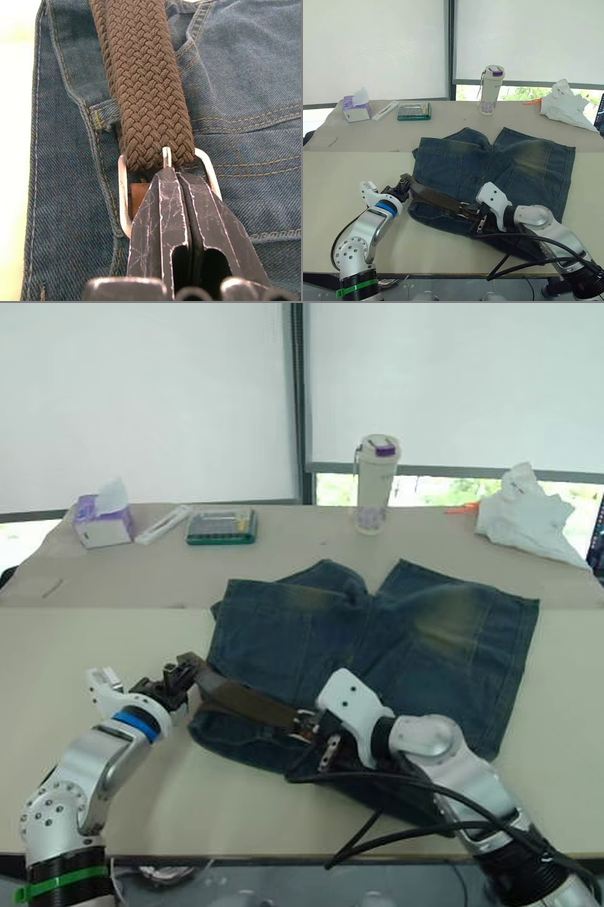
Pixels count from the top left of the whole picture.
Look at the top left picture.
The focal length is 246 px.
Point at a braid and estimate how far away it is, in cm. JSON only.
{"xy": [144, 82], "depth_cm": 11.8}
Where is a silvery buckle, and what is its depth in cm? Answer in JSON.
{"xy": [125, 199], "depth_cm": 10.0}
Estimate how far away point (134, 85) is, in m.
0.117
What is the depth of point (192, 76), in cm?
15.9
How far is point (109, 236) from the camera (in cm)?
10.9
